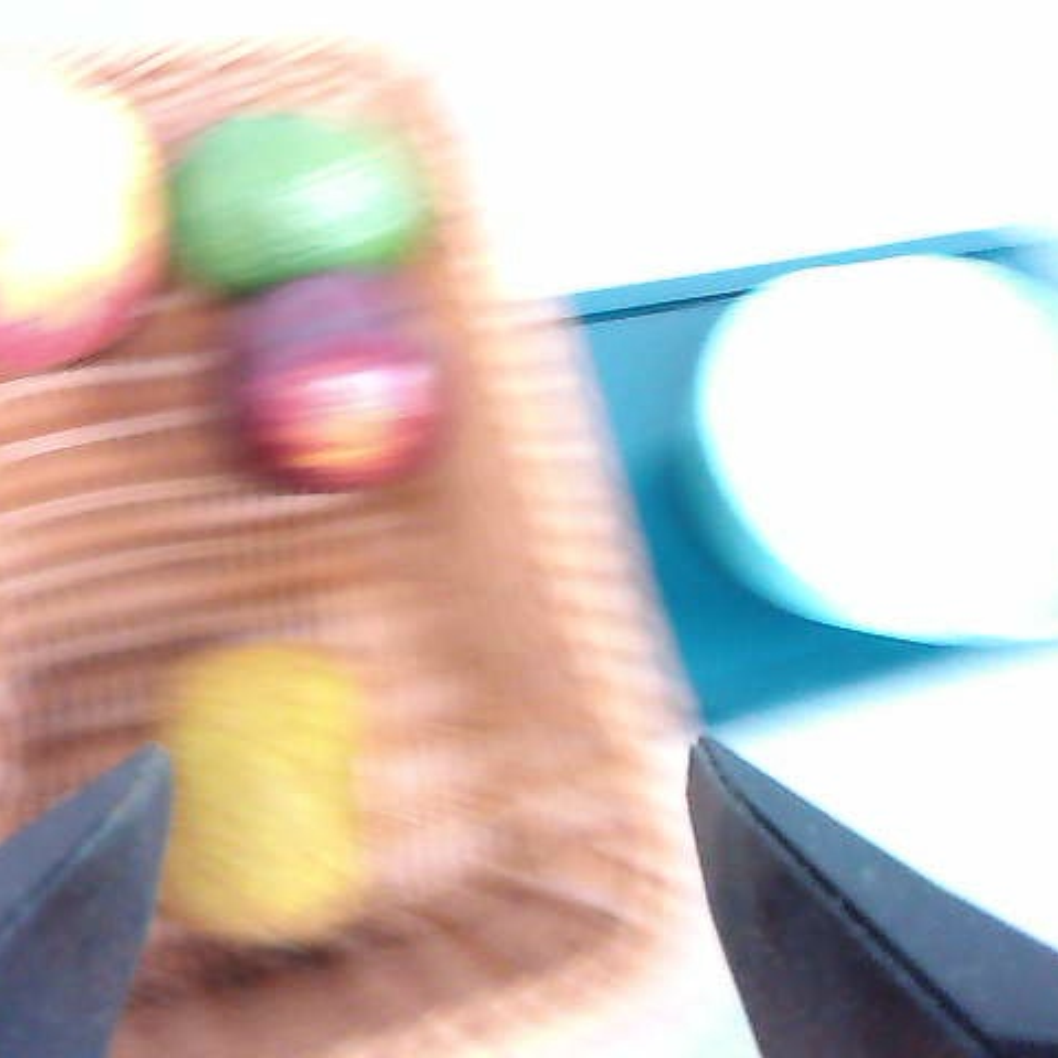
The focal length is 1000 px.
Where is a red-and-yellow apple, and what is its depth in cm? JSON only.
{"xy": [9, 210], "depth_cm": 24.9}
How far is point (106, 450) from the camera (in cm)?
29.9
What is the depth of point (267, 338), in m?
0.266
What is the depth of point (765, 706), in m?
0.311
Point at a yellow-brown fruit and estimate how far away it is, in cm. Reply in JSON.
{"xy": [265, 790], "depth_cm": 22.8}
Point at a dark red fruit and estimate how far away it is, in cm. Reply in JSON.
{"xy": [340, 382], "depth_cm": 25.7}
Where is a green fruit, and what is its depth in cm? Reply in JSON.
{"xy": [296, 203], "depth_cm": 27.8}
